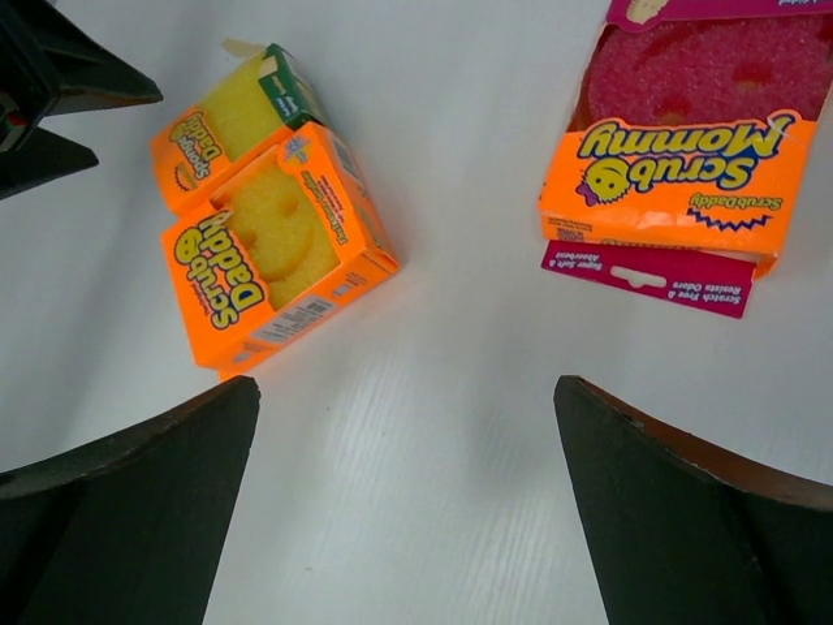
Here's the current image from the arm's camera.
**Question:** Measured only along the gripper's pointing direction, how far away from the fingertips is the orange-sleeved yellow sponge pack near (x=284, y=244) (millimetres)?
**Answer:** ~151 millimeters.

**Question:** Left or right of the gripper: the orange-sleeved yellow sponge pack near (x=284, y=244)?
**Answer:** Left.

